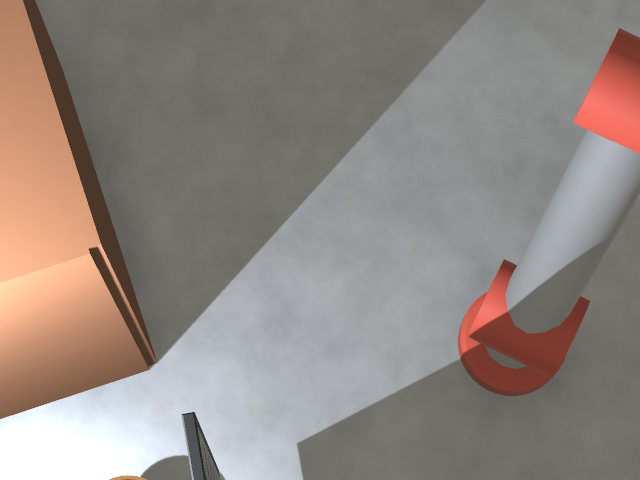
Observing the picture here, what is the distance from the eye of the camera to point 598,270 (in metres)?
1.690

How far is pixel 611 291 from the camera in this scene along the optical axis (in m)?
1.686

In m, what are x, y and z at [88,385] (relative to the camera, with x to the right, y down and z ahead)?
(-0.197, 0.124, 1.640)

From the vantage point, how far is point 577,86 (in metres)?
1.725

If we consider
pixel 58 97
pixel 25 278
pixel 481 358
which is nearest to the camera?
pixel 25 278

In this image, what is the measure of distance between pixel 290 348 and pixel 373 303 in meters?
0.082

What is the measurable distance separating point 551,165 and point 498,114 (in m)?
0.066

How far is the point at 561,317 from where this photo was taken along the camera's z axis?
4.918ft

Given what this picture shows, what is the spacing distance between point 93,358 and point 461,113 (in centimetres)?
41.5

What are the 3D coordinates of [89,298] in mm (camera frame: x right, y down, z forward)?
(-156, 40, 1310)

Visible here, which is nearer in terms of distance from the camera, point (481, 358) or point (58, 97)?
point (58, 97)

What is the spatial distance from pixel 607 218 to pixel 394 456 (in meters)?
0.376

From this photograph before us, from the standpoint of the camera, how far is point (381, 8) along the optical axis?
1.738 meters

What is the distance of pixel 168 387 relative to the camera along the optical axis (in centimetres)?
166.3

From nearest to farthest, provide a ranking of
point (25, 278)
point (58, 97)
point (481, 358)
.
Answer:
point (25, 278) < point (58, 97) < point (481, 358)

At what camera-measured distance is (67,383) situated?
1597 millimetres

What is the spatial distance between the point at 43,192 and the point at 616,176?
0.395 metres

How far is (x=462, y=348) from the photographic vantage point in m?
1.642

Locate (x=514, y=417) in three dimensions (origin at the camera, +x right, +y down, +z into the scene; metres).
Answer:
(0.167, 0.153, 1.661)

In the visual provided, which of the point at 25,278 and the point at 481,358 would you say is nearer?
the point at 25,278

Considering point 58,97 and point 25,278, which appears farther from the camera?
point 58,97

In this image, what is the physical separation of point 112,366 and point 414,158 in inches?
13.06

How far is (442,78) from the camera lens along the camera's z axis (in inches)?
67.91
